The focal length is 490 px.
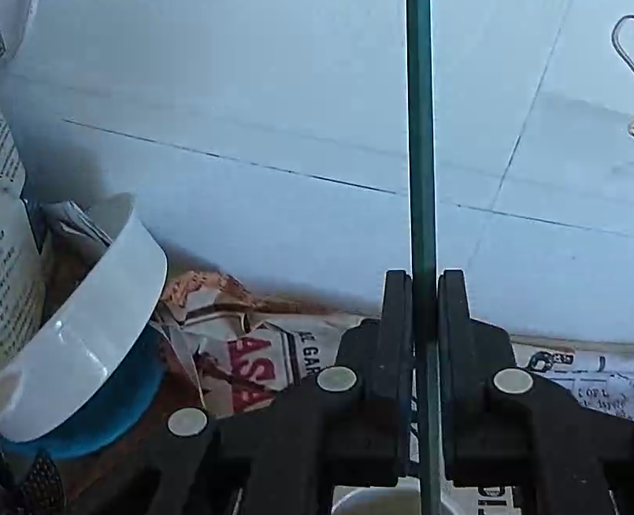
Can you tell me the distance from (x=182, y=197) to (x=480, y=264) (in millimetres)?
233

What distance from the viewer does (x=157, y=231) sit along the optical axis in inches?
15.42

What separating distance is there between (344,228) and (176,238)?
0.144m

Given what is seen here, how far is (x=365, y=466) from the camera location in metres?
0.075

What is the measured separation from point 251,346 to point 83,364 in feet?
0.647

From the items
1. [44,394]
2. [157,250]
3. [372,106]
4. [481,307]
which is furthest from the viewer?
[481,307]

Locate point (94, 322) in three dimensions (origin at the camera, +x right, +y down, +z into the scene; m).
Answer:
(-0.118, 0.038, 0.236)

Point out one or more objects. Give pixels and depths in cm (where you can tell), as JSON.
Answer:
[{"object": "dark green chopstick", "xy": [420, 128]}, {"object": "newspaper-covered table", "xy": [625, 382], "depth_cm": 41.6}]

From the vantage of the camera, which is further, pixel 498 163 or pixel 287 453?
pixel 498 163

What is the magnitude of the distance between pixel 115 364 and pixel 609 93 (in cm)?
33.1

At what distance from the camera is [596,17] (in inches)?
8.49

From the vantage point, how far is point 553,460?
0.062m

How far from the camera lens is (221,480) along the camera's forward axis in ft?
0.250

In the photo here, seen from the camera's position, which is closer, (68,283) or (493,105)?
(493,105)

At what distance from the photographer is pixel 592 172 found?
0.285 m

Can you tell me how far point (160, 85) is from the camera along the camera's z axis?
0.987 feet

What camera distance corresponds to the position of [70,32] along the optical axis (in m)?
0.285

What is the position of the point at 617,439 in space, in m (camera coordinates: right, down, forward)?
(0.046, 0.033, 0.064)
